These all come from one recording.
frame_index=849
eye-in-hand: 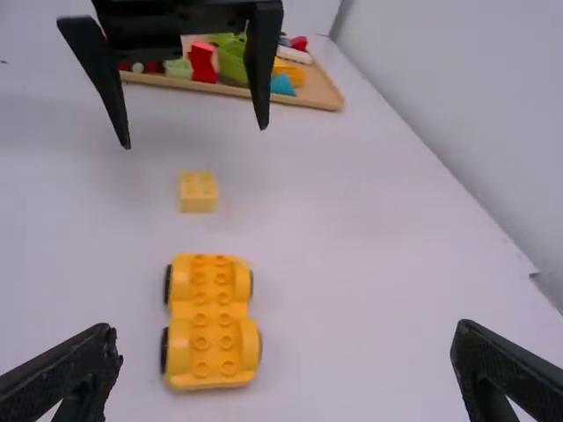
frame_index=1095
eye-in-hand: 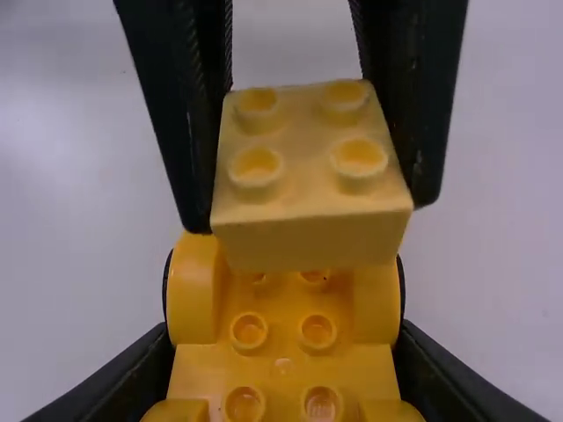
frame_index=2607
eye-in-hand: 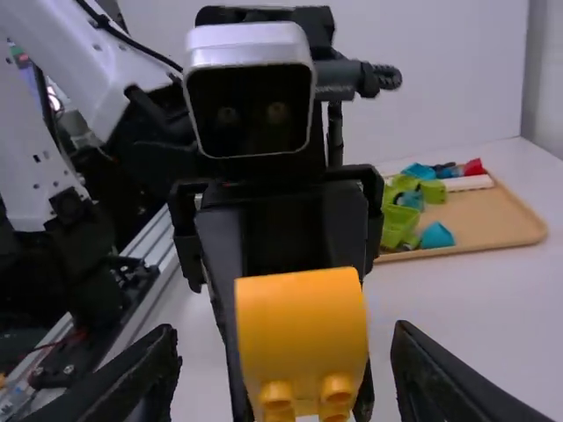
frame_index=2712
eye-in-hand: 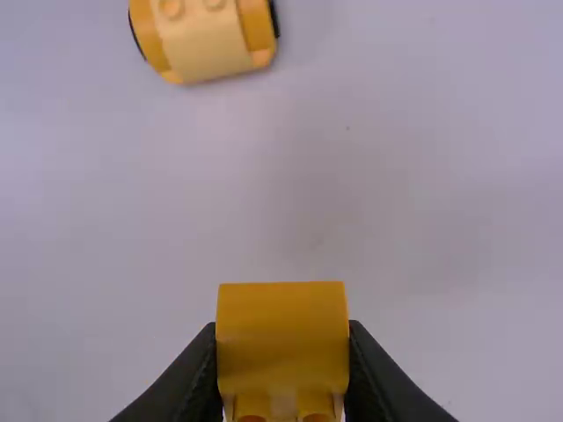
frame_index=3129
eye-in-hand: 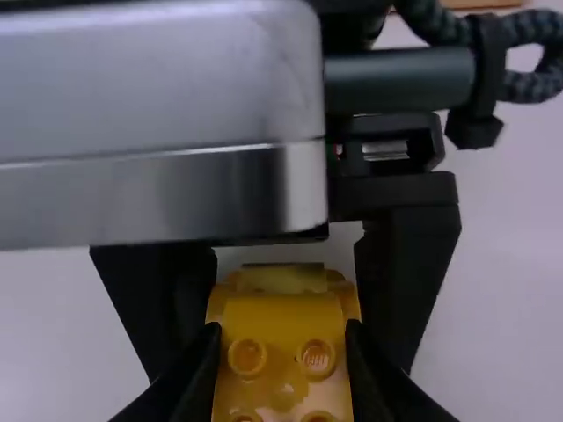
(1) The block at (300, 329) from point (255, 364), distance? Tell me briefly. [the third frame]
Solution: It's about 0.014 m.
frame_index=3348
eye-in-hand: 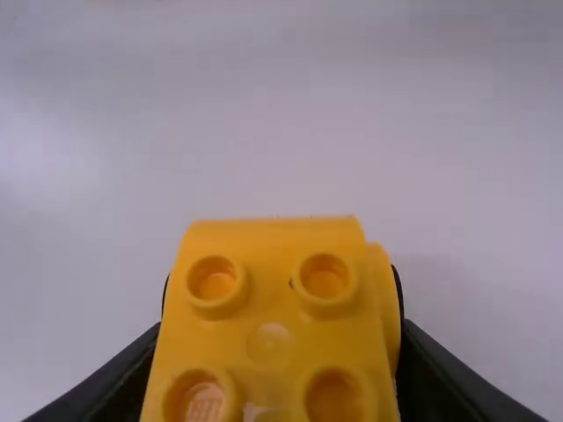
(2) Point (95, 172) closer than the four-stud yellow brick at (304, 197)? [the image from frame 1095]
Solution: nope
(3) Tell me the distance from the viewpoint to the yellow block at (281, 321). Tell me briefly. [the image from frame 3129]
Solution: Around 0.086 m.
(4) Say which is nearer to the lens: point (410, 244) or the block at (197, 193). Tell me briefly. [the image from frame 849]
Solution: That would be the block at (197, 193).
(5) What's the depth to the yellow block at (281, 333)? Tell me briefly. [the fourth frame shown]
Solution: The camera is 0.085 m from the yellow block at (281, 333).
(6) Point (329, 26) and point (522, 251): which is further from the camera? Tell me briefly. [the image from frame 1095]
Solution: Point (329, 26) is the more distant one.
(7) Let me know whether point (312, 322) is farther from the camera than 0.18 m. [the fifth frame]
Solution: nope
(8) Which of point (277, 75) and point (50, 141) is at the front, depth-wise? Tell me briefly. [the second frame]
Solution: Point (50, 141) is closest.
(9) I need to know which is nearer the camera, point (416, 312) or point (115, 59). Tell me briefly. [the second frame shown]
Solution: Point (416, 312) is nearer.
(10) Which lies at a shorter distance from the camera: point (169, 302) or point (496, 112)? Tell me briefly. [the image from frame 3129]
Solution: It's point (169, 302).
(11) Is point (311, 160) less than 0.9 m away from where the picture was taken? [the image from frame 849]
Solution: yep
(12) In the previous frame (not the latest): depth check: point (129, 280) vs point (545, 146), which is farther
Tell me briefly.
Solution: Point (545, 146) is farther.
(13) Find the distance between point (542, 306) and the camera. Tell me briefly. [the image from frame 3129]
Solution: Approximately 0.144 m.
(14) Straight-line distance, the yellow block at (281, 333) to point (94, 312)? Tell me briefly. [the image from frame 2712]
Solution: My estimate is 0.167 m.
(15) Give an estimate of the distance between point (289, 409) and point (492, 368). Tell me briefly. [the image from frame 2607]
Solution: Roughly 0.304 m.
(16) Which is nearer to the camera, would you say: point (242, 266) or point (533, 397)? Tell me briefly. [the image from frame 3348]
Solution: That would be point (242, 266).
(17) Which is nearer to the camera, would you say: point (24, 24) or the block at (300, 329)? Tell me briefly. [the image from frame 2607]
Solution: The block at (300, 329) is nearer the lens.
